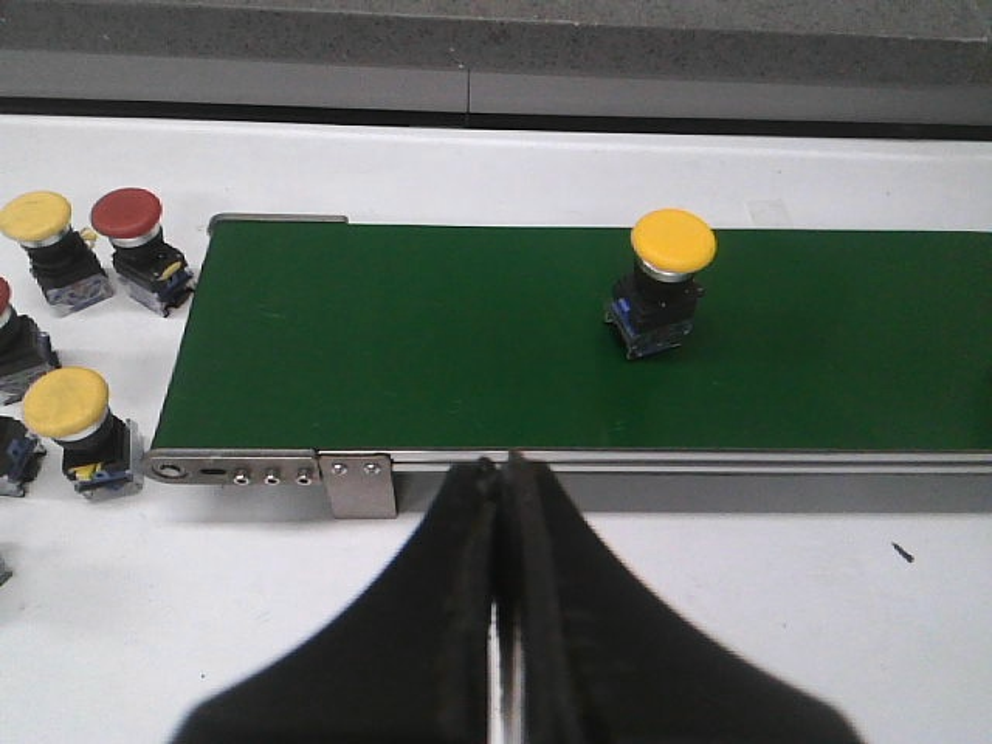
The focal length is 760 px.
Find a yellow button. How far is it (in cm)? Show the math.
Position in the image: (670, 239)
Opposite edges: (631, 241), (715, 241)
Size in the image = 715 - 631 = 84 px
True size ~ 3.7 cm
Depth = focal length * true size / size in the image = 760 * 3.7 / 84 = 33.5 cm
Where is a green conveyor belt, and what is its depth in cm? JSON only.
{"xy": [338, 337], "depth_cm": 39.3}
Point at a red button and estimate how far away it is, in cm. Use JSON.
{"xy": [129, 213], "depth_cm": 42.9}
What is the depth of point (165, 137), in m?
0.578
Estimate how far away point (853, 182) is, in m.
0.589
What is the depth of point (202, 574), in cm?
38.5
